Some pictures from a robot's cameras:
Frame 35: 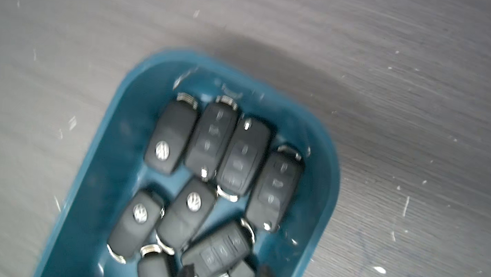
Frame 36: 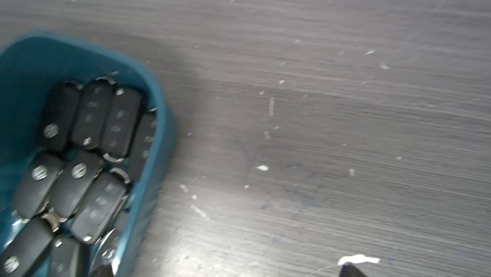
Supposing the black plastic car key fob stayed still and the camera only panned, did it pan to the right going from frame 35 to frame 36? Yes.
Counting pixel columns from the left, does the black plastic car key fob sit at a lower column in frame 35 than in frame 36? No.
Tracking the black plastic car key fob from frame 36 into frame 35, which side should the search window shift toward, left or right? Right.
